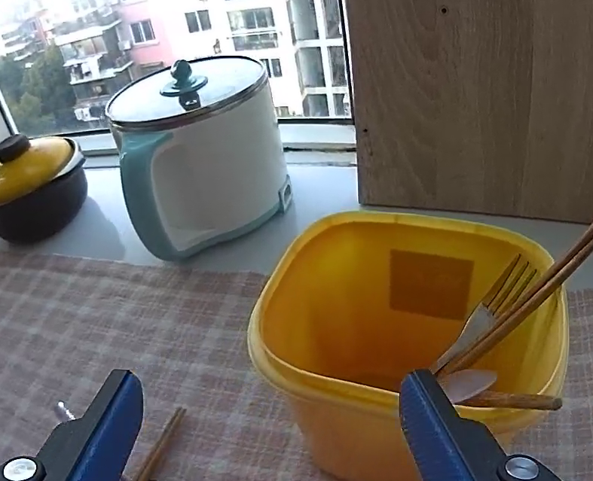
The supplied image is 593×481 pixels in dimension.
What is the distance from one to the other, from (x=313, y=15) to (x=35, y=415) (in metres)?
0.524

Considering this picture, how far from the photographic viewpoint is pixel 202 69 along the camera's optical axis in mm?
476

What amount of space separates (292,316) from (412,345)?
10.4 centimetres

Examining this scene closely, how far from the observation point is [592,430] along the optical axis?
0.850ft

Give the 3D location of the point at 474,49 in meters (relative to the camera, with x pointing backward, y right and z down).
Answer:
(-0.376, 0.163, -0.174)

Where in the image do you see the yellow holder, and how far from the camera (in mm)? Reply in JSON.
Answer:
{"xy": [401, 357], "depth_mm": 312}

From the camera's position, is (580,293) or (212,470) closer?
(212,470)

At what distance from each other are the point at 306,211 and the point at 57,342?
0.956 feet

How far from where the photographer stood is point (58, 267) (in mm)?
482

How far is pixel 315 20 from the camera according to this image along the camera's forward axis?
0.521 metres

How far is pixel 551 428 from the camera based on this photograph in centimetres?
27.1

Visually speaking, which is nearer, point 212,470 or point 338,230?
point 338,230

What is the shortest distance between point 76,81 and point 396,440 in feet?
2.283

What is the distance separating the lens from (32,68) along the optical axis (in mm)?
648

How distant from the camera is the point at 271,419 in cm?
31.6

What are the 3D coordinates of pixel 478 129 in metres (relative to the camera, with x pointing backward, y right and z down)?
(-0.415, 0.176, -0.108)

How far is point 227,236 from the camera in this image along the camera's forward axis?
1.531 ft
